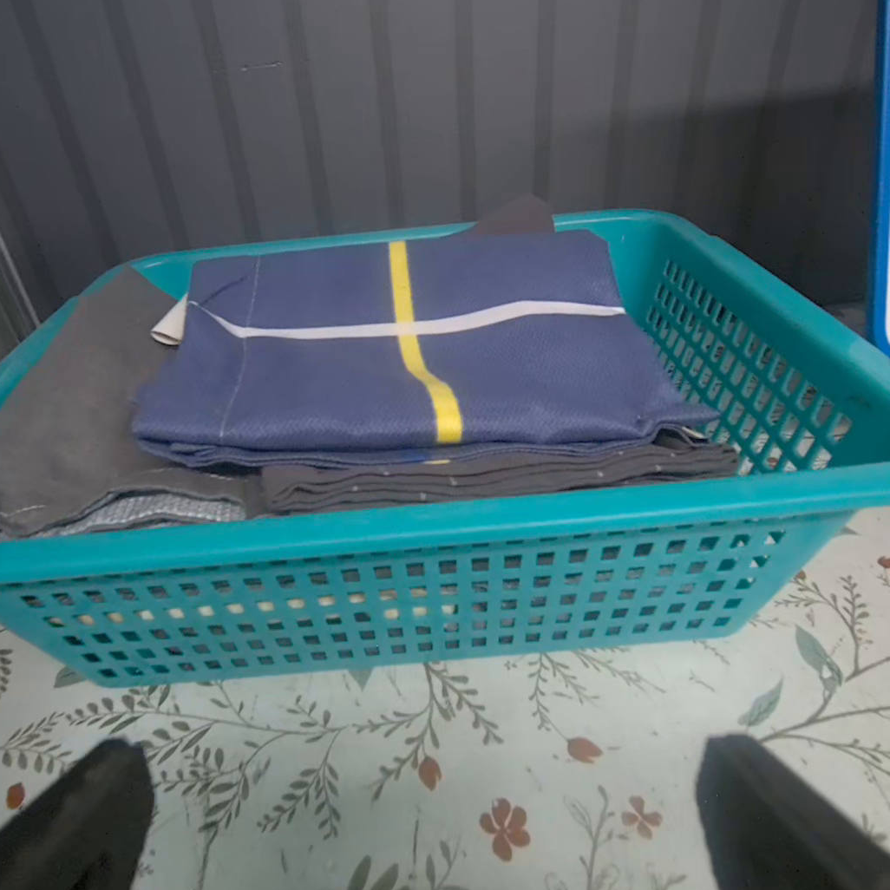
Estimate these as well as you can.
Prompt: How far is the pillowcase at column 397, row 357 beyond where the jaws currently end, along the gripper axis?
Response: 17.1 cm

